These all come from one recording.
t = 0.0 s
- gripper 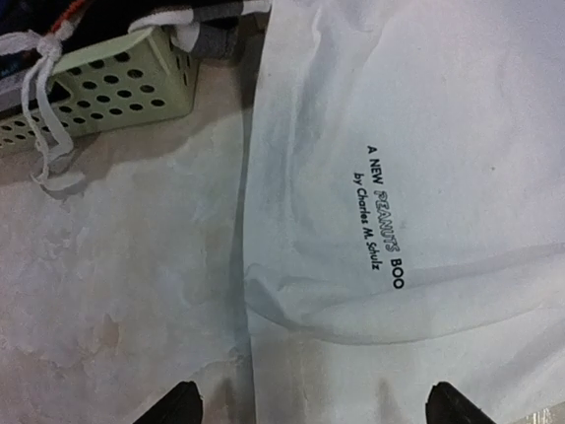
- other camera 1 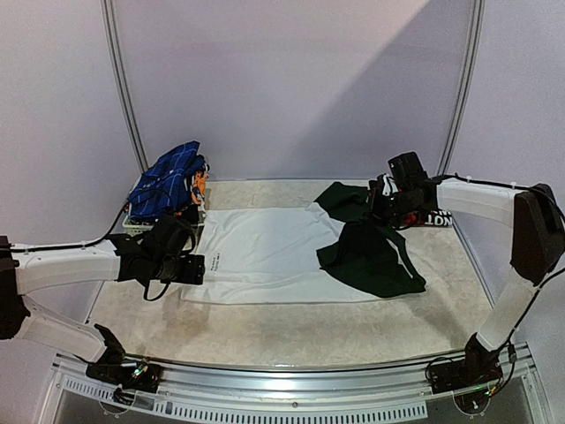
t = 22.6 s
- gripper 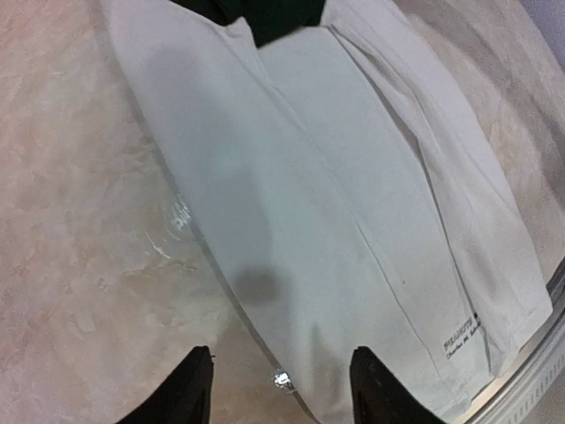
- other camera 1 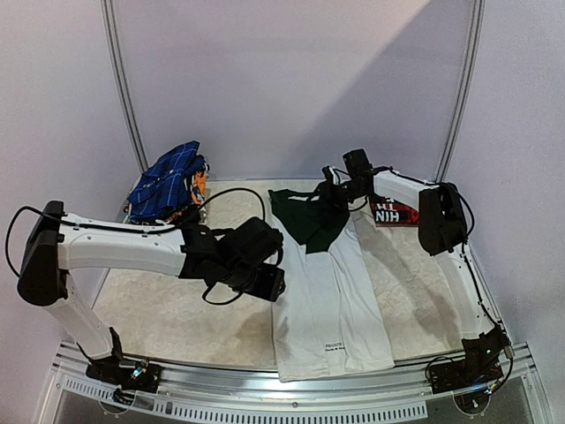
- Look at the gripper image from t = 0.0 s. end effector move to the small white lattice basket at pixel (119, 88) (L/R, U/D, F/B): left 0.11 meters, up 0.09 meters, forward 0.11 meters
